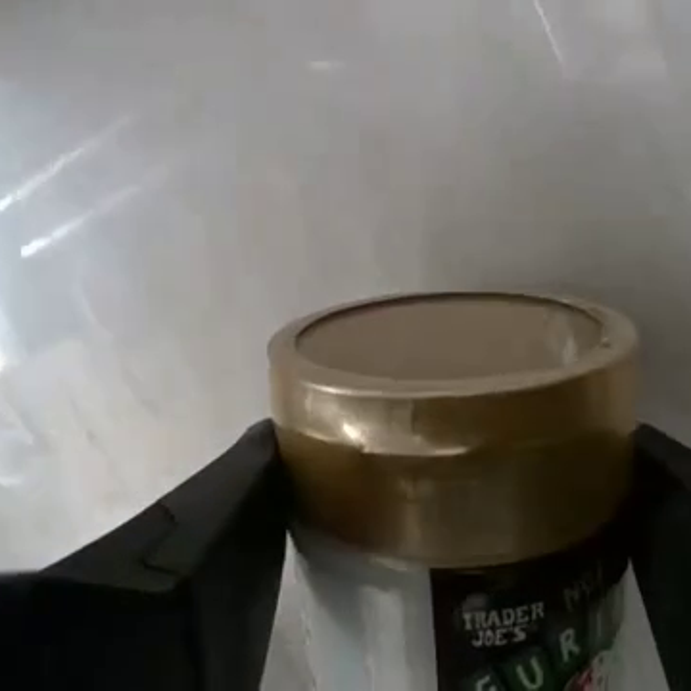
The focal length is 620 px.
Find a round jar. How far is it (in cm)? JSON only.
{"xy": [455, 421], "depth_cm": 7.6}
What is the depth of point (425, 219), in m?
0.14
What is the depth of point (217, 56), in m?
0.14
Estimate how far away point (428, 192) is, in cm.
13.3
